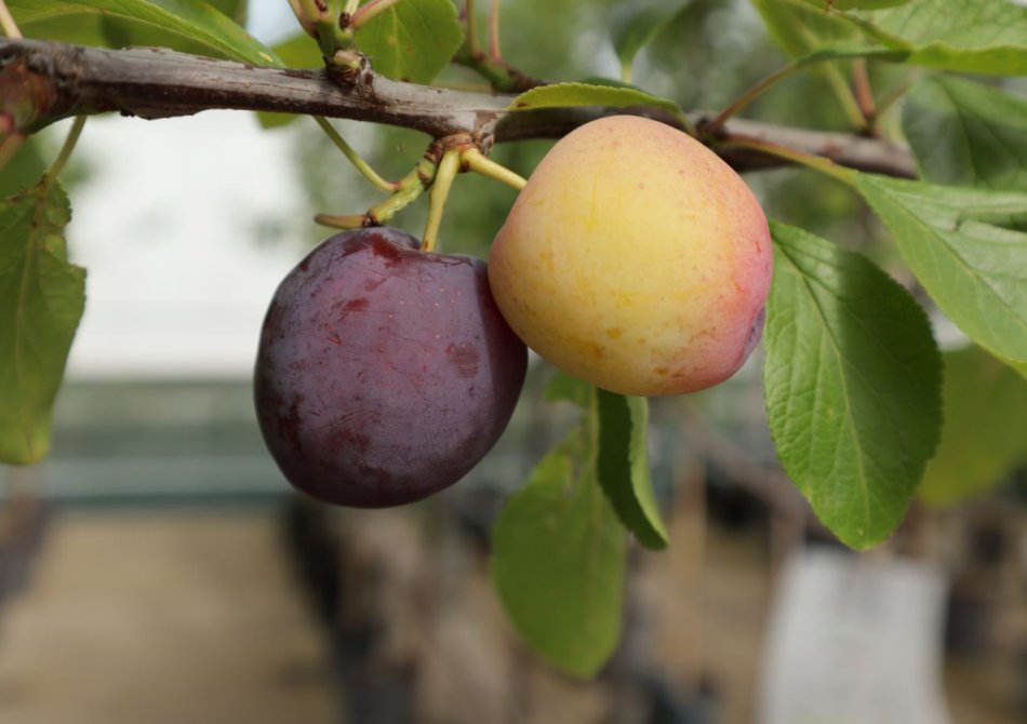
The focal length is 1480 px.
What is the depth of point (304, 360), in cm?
21.8
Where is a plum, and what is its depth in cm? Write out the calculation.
Position in the image: (636, 260)
Edge pixels: (536, 170), (744, 360)
Size in pixels = √((744 - 536)² + (360 - 170)²) = 282 px
Physical size ≈ 4.0 cm
Depth = focal length × physical size / size in pixels = 1480 × 4.0 / 282 = 21.0 cm
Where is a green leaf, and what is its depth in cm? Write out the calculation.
Position in the image: (848, 385)
Edge pixels: (822, 239), (877, 540)
Size in pixels = √((877 - 822)² + (540 - 239)²) = 306 px
Physical size ≈ 4.8 cm
Depth = focal length × physical size / size in pixels = 1480 × 4.8 / 306 = 23.2 cm
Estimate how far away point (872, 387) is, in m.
0.233
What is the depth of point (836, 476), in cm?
22.9
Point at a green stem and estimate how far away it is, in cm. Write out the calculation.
Position in the image: (795, 157)
Edge pixels: (728, 137), (855, 176)
Size in pixels = √((855 - 728)² + (176 - 137)²) = 133 px
Physical size ≈ 2.1 cm
Depth = focal length × physical size / size in pixels = 1480 × 2.1 / 133 = 23.4 cm
